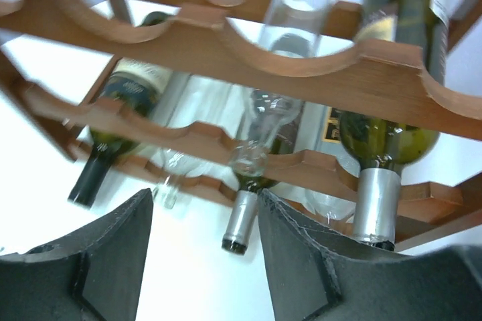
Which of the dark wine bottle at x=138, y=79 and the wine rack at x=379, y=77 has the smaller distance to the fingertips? the wine rack
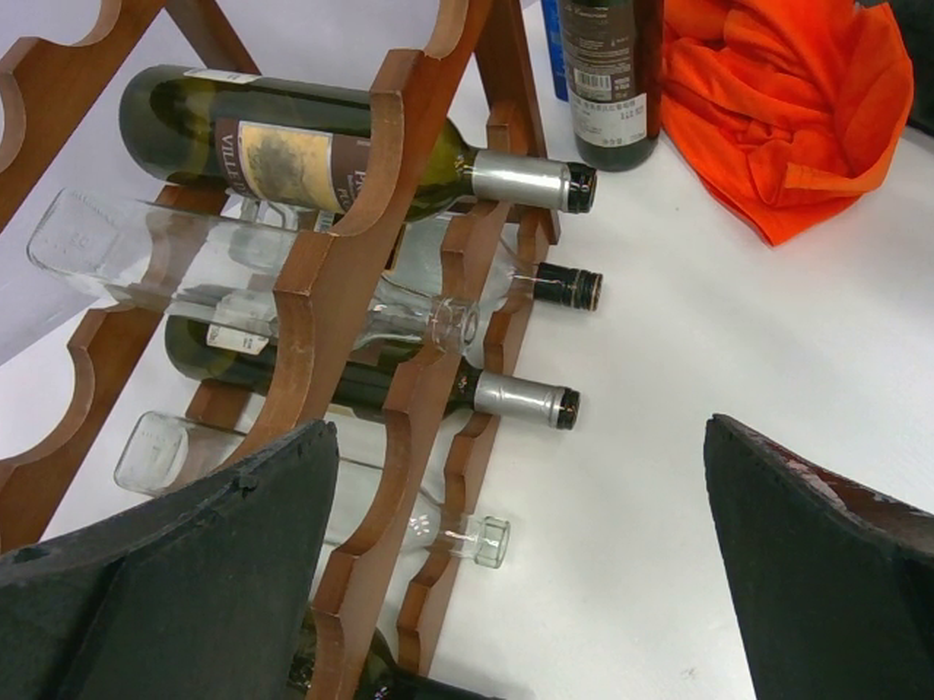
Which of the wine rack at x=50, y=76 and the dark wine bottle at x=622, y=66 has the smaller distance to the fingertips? the wine rack
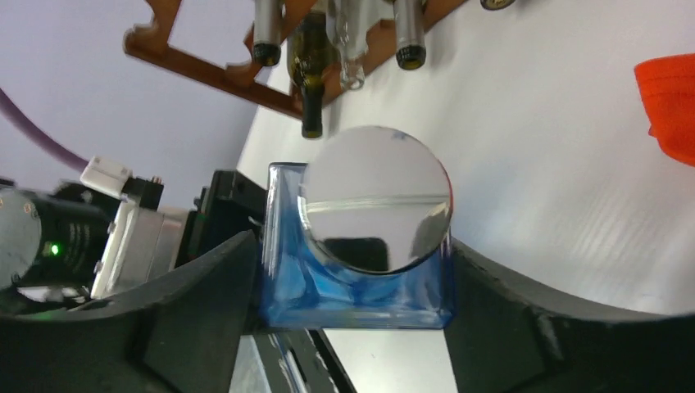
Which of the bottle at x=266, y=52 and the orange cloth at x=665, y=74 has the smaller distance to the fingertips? the orange cloth
